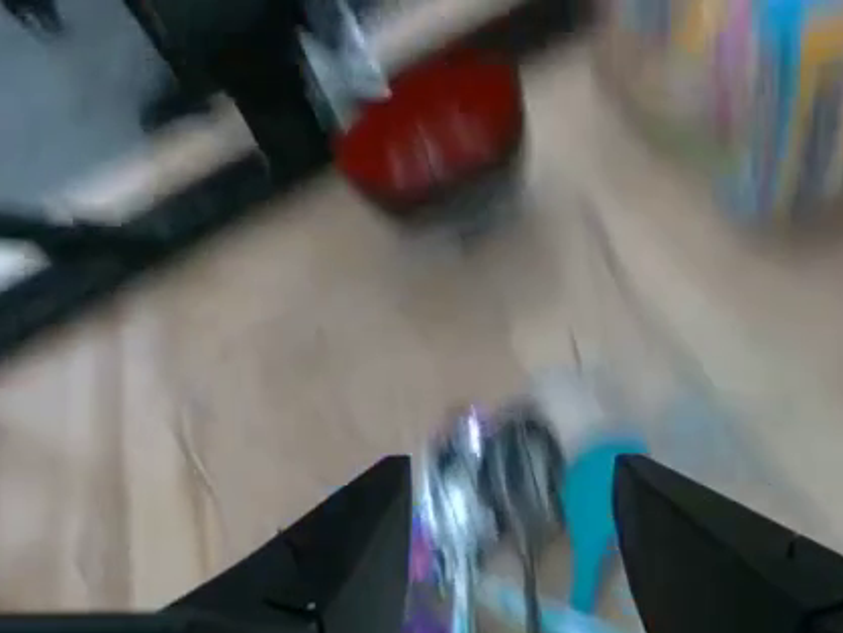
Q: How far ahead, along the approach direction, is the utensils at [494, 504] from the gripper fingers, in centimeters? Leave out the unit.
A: 14.0
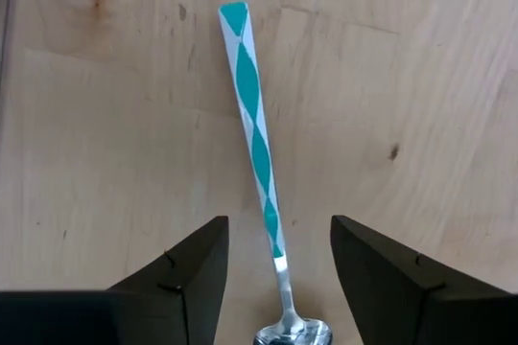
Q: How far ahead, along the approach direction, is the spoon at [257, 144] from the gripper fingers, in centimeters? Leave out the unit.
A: 1.8
